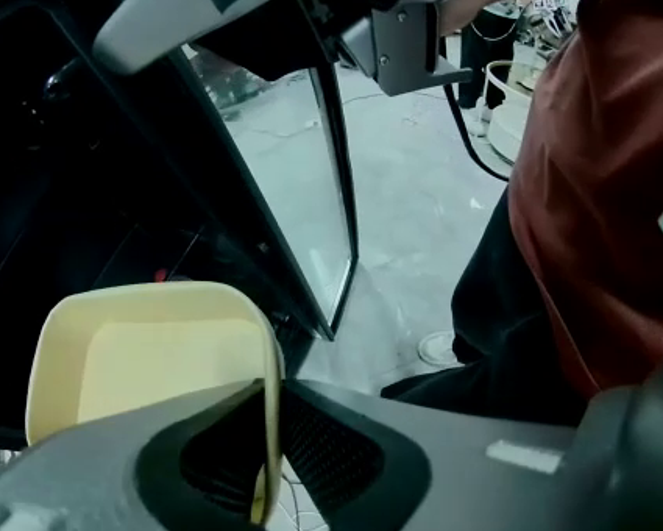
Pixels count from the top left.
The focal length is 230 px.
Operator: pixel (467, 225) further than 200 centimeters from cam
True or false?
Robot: False.
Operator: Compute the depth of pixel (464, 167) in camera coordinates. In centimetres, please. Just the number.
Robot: 124.4
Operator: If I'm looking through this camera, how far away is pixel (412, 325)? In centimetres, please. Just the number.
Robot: 90.0
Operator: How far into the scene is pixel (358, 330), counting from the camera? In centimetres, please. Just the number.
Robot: 91.1
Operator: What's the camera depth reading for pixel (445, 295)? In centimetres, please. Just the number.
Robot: 93.8
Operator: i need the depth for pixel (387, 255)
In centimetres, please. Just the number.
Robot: 105.4
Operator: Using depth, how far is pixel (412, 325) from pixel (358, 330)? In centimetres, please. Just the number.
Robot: 20.8
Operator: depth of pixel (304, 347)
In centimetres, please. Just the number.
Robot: 87.3
